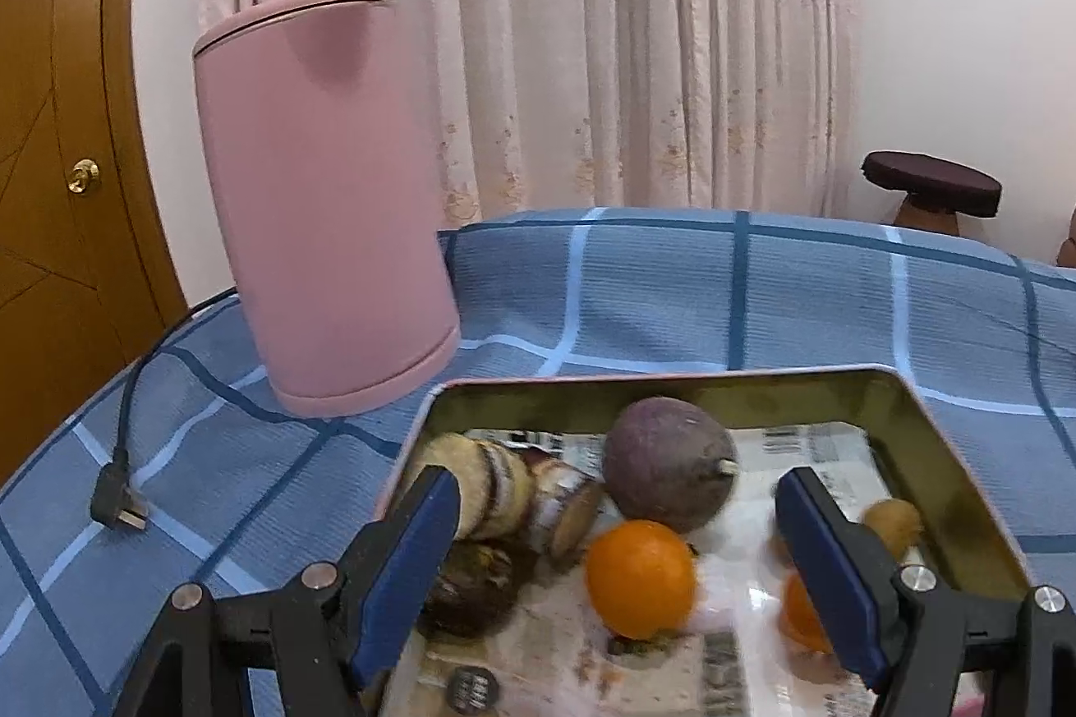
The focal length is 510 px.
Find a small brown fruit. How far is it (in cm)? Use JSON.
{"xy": [892, 517], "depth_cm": 15.6}
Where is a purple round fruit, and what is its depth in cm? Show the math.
Position in the image: (665, 463)
Edges: (604, 443), (734, 483)
Size in the image = √((734 - 604)² + (483 - 443)²) = 136 px
Physical size ≈ 4.7 cm
Depth = focal length × physical size / size in the image = 510 × 4.7 / 136 = 17.6 cm
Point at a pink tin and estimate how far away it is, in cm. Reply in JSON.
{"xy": [951, 472], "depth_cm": 15.0}
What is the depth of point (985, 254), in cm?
27.9
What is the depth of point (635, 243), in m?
0.322
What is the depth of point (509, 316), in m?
0.340
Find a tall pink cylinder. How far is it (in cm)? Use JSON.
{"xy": [321, 201], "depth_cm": 21.2}
